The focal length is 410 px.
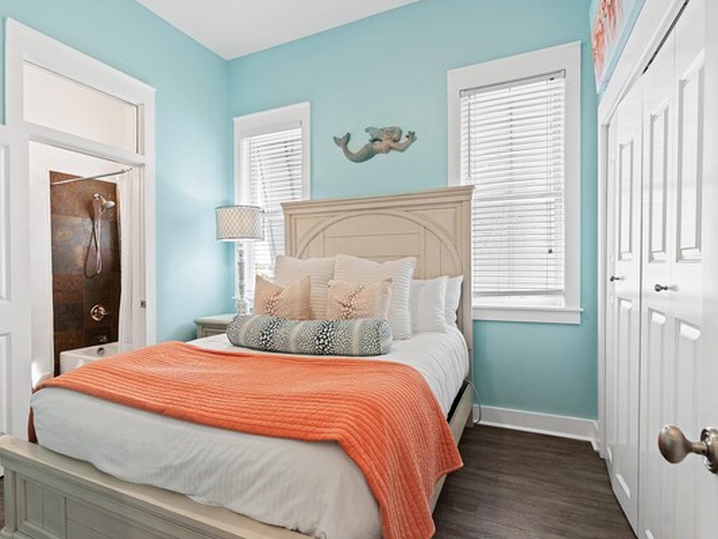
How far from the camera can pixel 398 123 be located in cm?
325

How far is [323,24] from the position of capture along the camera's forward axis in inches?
135

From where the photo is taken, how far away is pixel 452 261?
2.94 metres

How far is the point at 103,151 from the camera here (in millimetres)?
2847

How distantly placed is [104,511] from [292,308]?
4.27ft

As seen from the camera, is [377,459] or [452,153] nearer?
[377,459]

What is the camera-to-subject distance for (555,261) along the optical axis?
9.25ft

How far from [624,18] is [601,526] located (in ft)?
7.04

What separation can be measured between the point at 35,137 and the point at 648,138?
3.19 metres

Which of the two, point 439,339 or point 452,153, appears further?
point 452,153

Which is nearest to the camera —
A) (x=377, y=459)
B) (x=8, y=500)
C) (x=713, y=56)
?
(x=713, y=56)

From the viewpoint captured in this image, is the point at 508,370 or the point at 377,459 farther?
the point at 508,370

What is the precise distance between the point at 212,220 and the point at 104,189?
1.38 metres

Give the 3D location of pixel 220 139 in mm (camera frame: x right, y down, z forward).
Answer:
(-1341, -1251, 3932)

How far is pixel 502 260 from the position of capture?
296 centimetres

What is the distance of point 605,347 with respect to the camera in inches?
90.2

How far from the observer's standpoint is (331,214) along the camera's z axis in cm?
333

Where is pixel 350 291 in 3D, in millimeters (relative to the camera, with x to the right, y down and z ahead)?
(-51, 122, 2285)

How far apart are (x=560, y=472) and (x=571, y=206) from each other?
5.33 feet

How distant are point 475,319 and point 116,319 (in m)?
3.76

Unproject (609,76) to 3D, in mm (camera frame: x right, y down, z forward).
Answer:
(1324, -1022, 2225)

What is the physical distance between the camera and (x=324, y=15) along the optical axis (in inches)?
131

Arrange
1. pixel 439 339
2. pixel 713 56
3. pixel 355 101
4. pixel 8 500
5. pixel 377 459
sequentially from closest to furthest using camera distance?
1. pixel 713 56
2. pixel 377 459
3. pixel 8 500
4. pixel 439 339
5. pixel 355 101
